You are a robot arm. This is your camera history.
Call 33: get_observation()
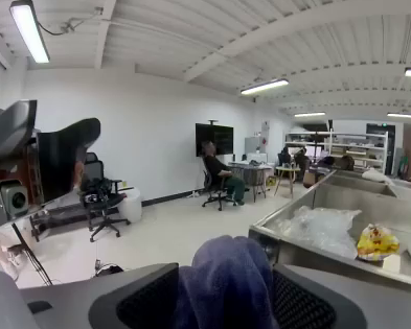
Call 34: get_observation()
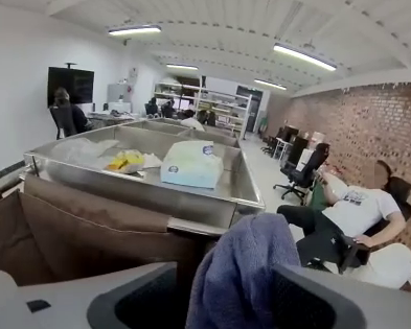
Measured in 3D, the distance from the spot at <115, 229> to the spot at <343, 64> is 4.96 metres.
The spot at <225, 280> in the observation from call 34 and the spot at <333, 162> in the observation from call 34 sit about 4.25 metres from each other.
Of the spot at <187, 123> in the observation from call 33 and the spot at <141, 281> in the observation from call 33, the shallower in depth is the spot at <141, 281> in the observation from call 33.
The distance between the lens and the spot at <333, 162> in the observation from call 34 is 3.06 metres.
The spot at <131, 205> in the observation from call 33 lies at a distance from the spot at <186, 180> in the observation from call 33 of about 1.63 metres.
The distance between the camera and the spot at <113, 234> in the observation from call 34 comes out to 0.18 metres.
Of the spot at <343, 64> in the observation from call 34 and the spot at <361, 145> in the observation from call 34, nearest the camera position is the spot at <361, 145> in the observation from call 34.
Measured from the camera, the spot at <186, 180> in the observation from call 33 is 4.06 metres away.
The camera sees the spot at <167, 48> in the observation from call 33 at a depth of 2.63 metres.
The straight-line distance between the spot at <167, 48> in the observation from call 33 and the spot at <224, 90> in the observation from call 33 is 2.23 metres.
